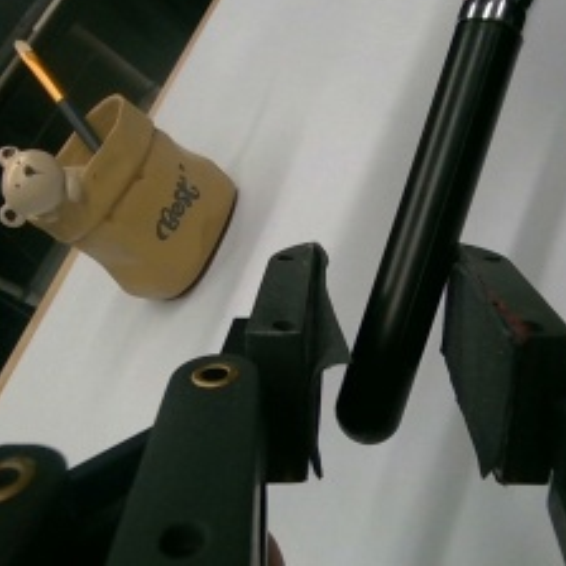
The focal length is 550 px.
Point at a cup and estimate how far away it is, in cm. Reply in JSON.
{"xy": [155, 205], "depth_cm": 26.4}
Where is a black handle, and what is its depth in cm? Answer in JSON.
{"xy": [428, 188], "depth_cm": 9.4}
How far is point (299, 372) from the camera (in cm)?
7.7
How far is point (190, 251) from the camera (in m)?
0.278
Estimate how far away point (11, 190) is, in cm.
23.0
